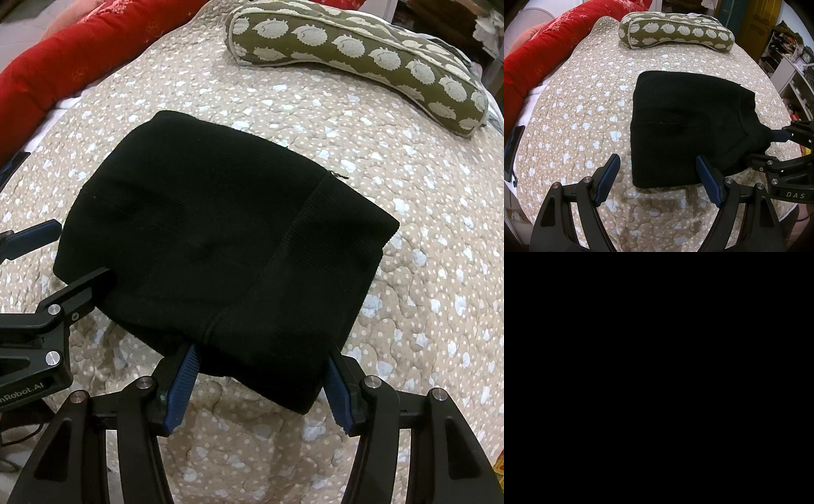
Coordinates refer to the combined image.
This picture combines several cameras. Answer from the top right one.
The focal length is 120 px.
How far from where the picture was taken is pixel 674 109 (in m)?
0.127

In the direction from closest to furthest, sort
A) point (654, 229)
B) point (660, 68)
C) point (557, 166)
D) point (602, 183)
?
1. point (602, 183)
2. point (654, 229)
3. point (557, 166)
4. point (660, 68)

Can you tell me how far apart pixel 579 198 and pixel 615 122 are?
13.2cm

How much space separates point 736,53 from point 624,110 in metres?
0.558

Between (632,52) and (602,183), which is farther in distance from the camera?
(632,52)

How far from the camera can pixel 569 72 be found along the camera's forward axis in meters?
0.239

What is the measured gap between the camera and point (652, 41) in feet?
0.932

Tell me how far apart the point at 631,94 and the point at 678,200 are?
180mm

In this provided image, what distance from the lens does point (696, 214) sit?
11.4 centimetres

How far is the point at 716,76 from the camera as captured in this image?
9.82 inches

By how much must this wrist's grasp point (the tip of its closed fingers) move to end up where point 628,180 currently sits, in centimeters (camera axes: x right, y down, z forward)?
(-3.5, 3.0, 0.2)

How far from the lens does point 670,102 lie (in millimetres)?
129

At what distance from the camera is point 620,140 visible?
0.159 meters

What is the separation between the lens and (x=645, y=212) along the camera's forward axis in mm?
114

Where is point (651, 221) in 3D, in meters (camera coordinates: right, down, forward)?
(-0.007, 0.112, 0.109)

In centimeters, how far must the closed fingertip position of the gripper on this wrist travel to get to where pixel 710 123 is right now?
7.5

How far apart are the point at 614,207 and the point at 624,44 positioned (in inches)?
16.96

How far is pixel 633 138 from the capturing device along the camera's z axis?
0.117 metres

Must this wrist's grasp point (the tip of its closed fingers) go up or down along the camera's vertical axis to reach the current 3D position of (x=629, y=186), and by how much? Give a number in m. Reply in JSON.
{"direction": "down", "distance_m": 0.037}

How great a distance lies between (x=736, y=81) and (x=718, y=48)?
18.3cm

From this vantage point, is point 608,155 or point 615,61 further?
point 615,61

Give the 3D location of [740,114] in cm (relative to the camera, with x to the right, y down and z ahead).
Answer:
(12.3, -1.9, 14.5)

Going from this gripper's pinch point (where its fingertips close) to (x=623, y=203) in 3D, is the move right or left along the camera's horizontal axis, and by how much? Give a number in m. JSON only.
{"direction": "left", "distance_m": 0.040}

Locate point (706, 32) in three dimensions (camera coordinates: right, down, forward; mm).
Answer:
(159, -305, 270)

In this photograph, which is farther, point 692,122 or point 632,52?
point 632,52

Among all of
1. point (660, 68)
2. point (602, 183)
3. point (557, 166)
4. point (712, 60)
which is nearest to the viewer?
point (602, 183)

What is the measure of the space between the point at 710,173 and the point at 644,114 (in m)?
0.085
